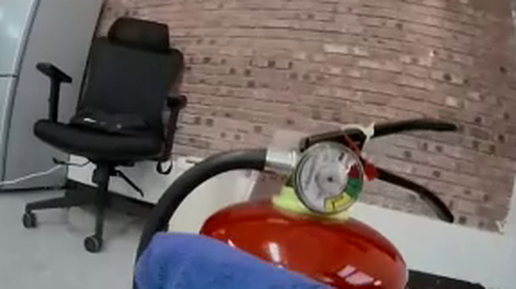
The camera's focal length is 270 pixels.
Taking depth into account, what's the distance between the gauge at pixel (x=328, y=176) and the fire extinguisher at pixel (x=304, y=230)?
Around 0.029 m
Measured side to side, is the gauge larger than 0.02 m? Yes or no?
Yes
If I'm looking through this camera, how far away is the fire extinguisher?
Around 0.128 m
